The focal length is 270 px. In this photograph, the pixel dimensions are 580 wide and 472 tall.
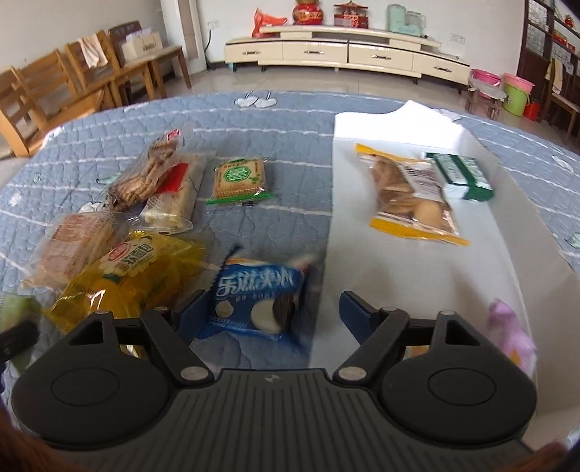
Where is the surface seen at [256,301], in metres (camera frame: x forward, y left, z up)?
(0.134, 0.009, -0.029)

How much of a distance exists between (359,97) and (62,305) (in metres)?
0.40

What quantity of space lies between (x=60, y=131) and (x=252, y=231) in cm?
61.2

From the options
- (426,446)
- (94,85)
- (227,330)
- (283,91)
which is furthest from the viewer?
(94,85)

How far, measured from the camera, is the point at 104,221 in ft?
0.59

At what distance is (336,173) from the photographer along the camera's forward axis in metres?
0.22

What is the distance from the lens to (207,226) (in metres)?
0.19

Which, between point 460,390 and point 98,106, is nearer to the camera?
point 460,390

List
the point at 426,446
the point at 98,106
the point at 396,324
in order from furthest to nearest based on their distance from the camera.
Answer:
the point at 98,106 → the point at 396,324 → the point at 426,446

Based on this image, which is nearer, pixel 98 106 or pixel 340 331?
pixel 340 331

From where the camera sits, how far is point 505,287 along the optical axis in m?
0.13

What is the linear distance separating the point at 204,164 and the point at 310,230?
0.404 ft

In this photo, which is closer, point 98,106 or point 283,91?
point 283,91

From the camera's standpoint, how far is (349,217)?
183 millimetres

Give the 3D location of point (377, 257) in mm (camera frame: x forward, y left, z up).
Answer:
(159, -63, -9)

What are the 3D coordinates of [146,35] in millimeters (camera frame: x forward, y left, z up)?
(1571, 1081, 1740)

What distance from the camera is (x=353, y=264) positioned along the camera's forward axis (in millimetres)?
158

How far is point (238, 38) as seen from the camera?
2072mm

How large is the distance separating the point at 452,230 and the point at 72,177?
0.42 metres

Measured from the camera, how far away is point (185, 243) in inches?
6.53

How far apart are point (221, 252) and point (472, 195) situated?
0.21 m

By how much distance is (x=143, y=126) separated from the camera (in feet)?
1.12

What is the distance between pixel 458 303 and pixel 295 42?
2.39 metres
